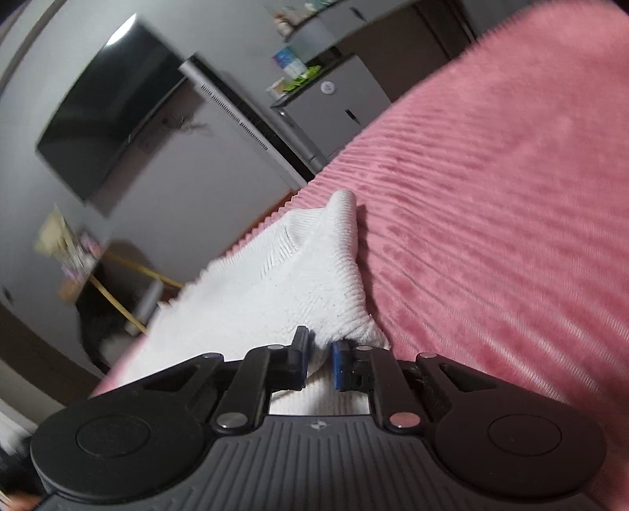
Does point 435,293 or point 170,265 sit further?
point 170,265

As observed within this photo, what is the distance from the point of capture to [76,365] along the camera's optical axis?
1805 millimetres

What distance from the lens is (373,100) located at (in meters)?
1.094

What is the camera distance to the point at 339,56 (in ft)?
3.345

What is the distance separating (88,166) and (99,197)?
9.39 inches

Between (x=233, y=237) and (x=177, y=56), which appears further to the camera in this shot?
(x=233, y=237)

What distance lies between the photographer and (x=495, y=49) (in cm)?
27.3

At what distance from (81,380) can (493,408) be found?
9.896 ft

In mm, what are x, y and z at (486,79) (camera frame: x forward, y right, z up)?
(242, 190, 213)

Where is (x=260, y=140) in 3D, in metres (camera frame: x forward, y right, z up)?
(1.242, -0.273, 0.578)

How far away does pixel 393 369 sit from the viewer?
0.269ft

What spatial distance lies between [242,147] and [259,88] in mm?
346

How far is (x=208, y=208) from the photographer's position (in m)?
1.585

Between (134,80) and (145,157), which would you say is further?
(145,157)

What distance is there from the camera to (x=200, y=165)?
57.36 inches

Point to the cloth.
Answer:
(283, 283)

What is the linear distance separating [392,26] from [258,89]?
87.6cm

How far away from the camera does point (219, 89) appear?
1.050m
